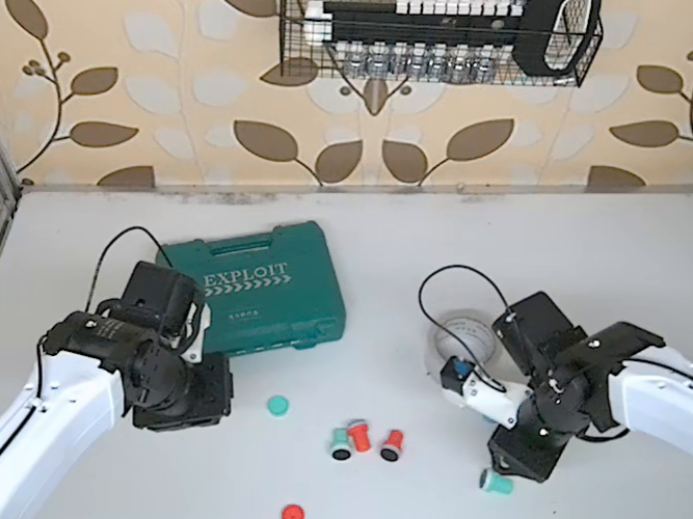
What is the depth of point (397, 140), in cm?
119.4
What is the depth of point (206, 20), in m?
1.029
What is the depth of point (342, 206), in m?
1.240
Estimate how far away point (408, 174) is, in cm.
123.9
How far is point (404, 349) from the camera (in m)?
1.025
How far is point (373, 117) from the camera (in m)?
1.159
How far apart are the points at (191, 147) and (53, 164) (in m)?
0.226
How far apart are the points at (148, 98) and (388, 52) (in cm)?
42.3
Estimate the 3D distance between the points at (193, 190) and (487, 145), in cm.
47.6
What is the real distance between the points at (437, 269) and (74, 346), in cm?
35.9
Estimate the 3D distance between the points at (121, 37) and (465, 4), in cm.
48.2
